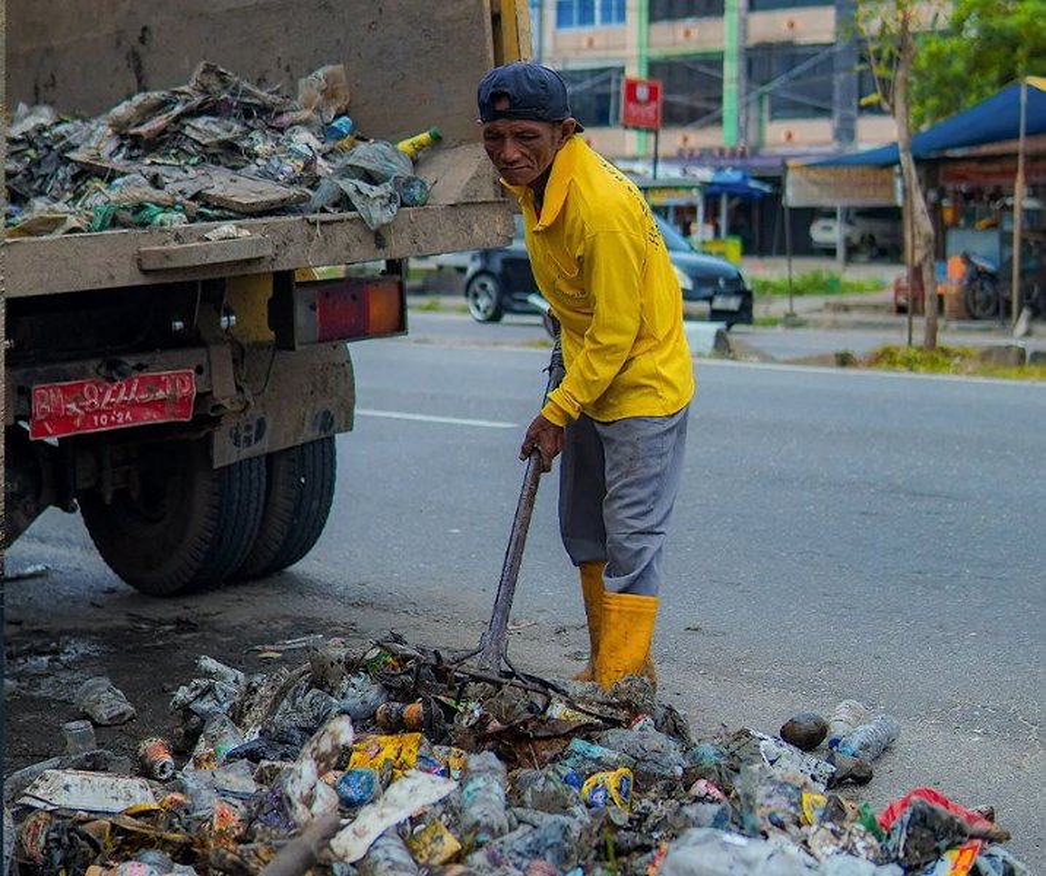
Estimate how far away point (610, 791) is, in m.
3.508
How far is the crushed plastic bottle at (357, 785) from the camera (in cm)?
344.3
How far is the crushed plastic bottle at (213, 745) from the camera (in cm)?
404.7
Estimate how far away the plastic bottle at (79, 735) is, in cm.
435.2
